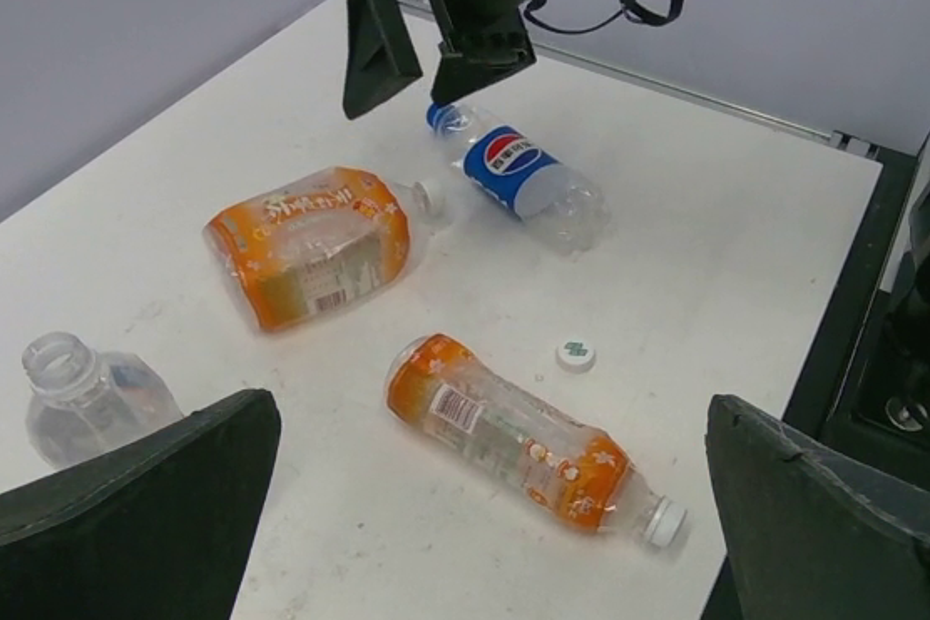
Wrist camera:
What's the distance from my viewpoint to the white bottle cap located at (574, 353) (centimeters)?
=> 57.5 cm
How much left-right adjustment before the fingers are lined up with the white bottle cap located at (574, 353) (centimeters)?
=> right by 4.9 cm
